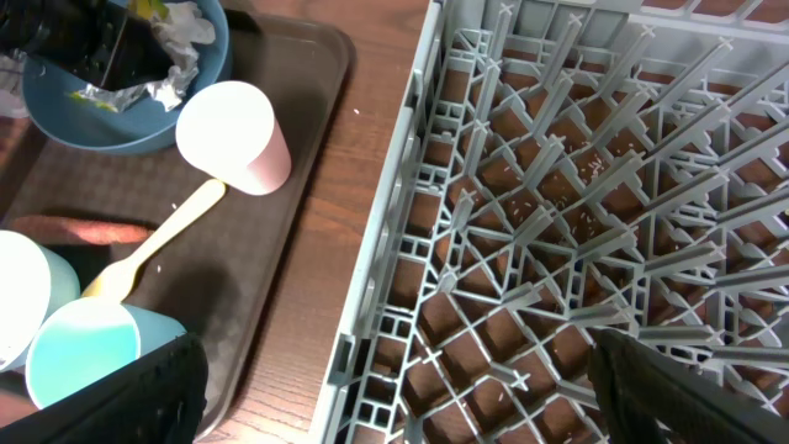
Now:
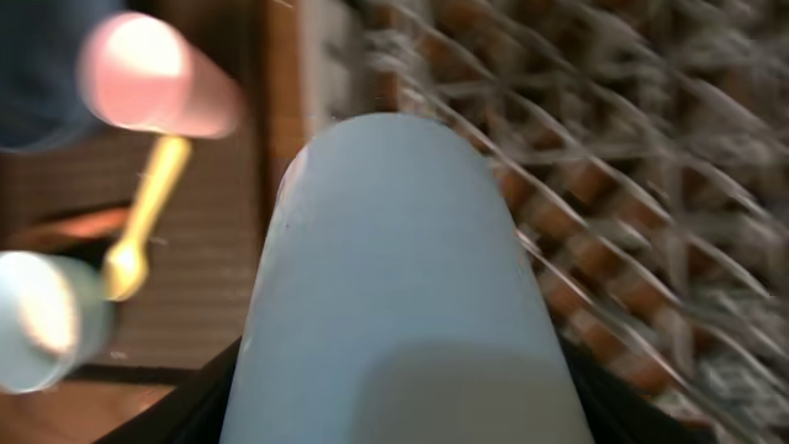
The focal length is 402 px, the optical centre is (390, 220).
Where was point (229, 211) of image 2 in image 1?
[243, 265]
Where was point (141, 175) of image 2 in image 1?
[176, 208]
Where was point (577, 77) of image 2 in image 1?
[581, 256]
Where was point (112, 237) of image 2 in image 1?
[118, 255]
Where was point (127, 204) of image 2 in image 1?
[151, 227]
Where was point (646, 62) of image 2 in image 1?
[637, 264]
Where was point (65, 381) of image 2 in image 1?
out of view
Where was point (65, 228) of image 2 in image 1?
[77, 228]
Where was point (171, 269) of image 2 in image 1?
[162, 300]
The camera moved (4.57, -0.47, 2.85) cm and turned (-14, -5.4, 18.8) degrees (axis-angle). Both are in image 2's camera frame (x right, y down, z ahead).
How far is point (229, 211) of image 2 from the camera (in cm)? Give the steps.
Match in image 1: (243, 265)
Lens distortion: small
With the camera's turn undone = (243, 265) rotated by (14, 5.4, -18.8) degrees = (291, 206)
Shift in x = 291 − 229 = 62 px
Pixels from centre = 291 − 390 = -99 px
Depth = (focal length × move right − pixels from centre × move ahead) / shift = (402 × 4.57 − (-99) × 2.85) / 62 = (1837.14 − (-282.15)) / 62 = 2119.29 / 62 = 34.2 cm
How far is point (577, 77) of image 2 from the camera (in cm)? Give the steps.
Match in image 1: (581, 256)
Lens distortion: small
With the camera's turn undone = (581, 256) rotated by (14, 5.4, -18.8) degrees = (620, 82)
Shift in x = 620 − 577 = 43 px
Pixels from centre = 620 − 390 = 230 px
Depth = (focal length × move right − pixels from centre × move ahead) / shift = (402 × 4.57 − 230 × 2.85) / 43 = (1837.14 − 655.5) / 43 = 1181.64 / 43 = 27.5 cm
